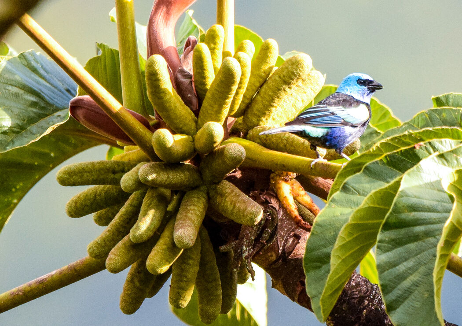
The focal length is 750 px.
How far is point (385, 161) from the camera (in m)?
0.577
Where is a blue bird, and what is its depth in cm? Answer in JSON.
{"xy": [335, 116], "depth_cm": 75.0}
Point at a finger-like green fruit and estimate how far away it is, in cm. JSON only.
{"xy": [208, 281], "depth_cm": 66.5}
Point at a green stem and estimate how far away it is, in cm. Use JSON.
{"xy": [89, 86], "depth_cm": 60.9}
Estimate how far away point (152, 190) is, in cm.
64.7
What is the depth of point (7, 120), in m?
0.723
